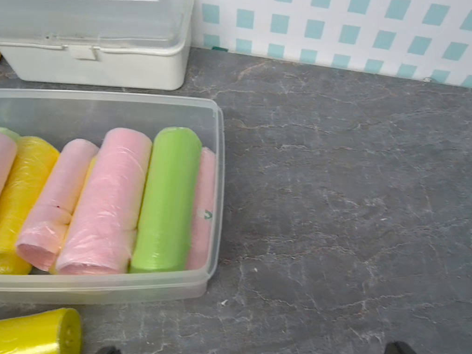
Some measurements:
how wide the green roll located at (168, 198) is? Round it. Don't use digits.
five centimetres
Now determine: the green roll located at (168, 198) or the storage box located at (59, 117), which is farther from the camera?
the storage box
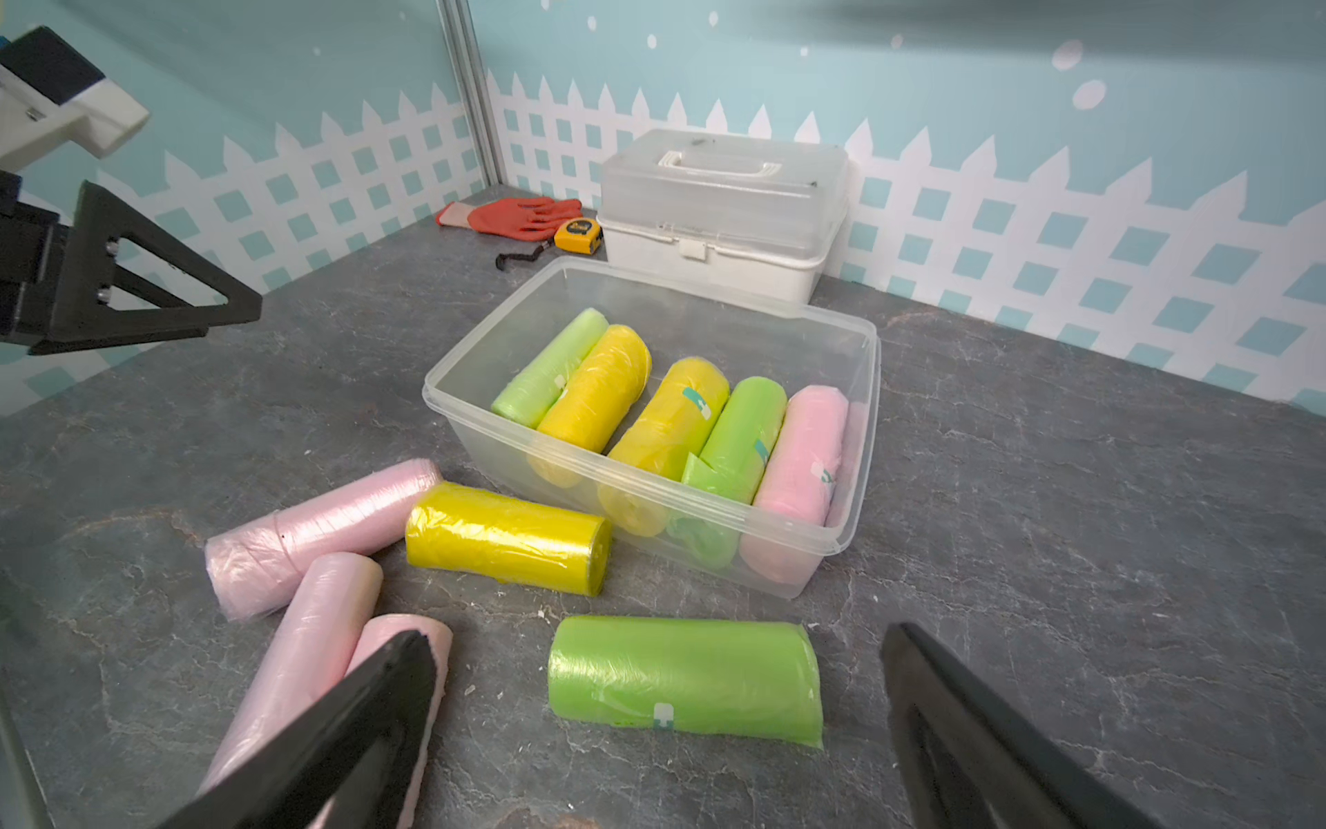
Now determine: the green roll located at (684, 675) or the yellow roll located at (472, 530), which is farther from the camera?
the yellow roll
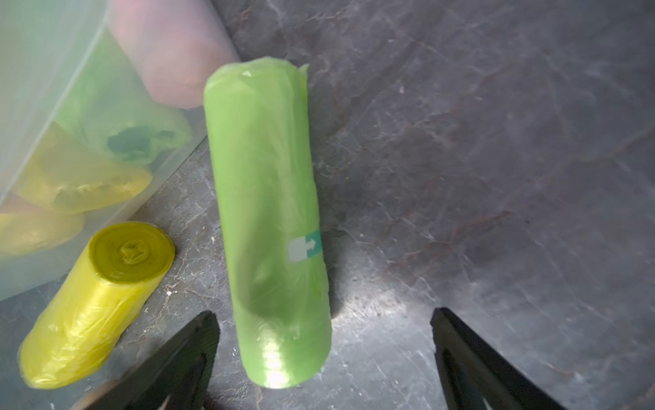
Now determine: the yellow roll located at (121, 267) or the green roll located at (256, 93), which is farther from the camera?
the yellow roll
